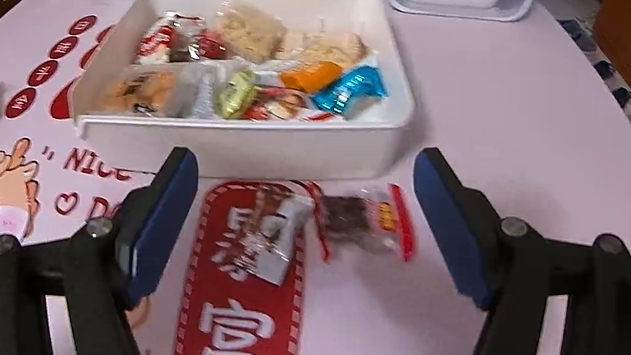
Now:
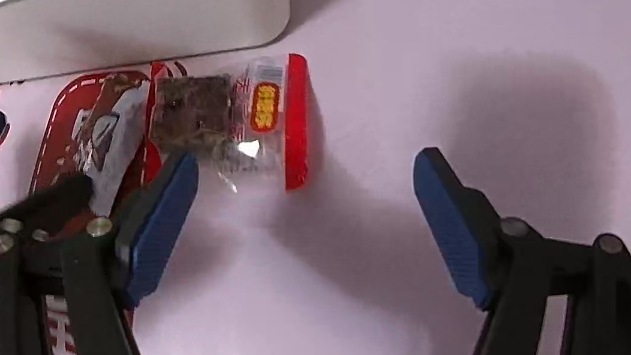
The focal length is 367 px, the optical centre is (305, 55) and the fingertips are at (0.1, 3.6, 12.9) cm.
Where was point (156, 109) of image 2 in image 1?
[323, 216]
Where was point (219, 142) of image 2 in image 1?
[361, 236]
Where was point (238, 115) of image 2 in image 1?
[371, 221]
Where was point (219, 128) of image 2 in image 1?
[361, 228]
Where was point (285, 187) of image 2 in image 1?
[402, 261]
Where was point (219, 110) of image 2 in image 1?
[359, 217]
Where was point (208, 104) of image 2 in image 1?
[353, 214]
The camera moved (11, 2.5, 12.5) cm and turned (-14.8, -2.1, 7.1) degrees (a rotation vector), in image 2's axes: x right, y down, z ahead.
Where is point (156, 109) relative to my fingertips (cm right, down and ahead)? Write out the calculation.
Match in image 1: (323, 216)
Lens distortion: small
Without the rotation = (323, 216) rotated by (14.8, 2.1, -7.1) degrees = (348, 109)
Disparity in x = 348 - 156 = 192 px
Pixels from centre = 348 - 305 = 43 px
Depth = (focal length * move right - pixels from centre * move ahead) / disparity = (367 * 11 - 43 * 12.5) / 192 = (4037 - 537.5) / 192 = 3499.5 / 192 = 18.2 cm
Right of the camera: about -7.9 cm
Down from the camera: about 2.9 cm
Offset = (right, down, depth) - fingertips = (-7.9, 2.9, 18.2) - (0.1, 3.6, 12.9) = (-8.0, -0.7, 5.3) cm
Between the fingers? no
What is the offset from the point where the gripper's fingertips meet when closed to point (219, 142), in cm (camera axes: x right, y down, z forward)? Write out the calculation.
Match in image 1: (361, 236)
Lens distortion: too large to triangulate
Estimated depth: about 16.5 cm
Right of the camera: about -4.0 cm
Down from the camera: about 4.1 cm
Offset = (right, down, depth) - fingertips = (-4.0, 4.1, 16.5) - (0.1, 3.6, 12.9) = (-4.1, 0.5, 3.6) cm
Between the fingers? no
